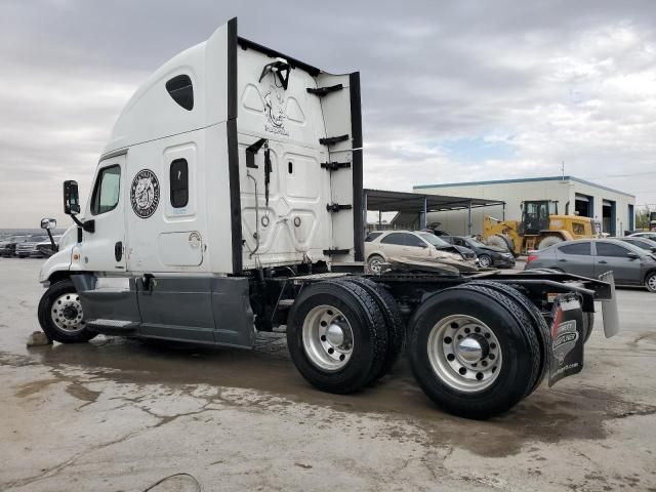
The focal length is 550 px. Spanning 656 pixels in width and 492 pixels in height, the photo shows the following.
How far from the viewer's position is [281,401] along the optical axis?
16.8ft

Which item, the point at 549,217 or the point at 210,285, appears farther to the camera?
the point at 549,217

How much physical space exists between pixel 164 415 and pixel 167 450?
825 millimetres

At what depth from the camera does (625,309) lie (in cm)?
1083

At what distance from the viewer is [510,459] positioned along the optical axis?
3.72 metres

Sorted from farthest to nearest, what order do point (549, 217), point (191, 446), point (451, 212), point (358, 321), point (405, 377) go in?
1. point (451, 212)
2. point (549, 217)
3. point (405, 377)
4. point (358, 321)
5. point (191, 446)

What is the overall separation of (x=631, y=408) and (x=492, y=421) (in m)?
1.34

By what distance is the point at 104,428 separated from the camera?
441 centimetres

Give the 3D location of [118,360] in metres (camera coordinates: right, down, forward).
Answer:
(-2.66, 1.45, 7.05)

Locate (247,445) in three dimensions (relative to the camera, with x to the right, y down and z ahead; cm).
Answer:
(-58, 144, 401)

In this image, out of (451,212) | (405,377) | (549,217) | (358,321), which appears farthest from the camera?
(451,212)

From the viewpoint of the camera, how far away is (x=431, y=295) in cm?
487

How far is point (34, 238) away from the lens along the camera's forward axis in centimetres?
3981

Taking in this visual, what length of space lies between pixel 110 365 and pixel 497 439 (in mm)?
4722

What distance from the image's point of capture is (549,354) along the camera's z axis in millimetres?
4348

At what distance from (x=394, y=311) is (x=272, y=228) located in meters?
2.09

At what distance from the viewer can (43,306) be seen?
7.93 m

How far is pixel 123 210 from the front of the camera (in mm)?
7125

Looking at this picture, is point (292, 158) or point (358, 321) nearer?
point (358, 321)

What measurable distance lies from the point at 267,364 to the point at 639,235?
2558 centimetres

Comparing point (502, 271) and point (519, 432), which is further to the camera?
point (502, 271)

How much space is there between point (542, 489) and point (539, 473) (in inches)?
9.5

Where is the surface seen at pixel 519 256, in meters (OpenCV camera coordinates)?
(10.15, 0.57, 29.47)
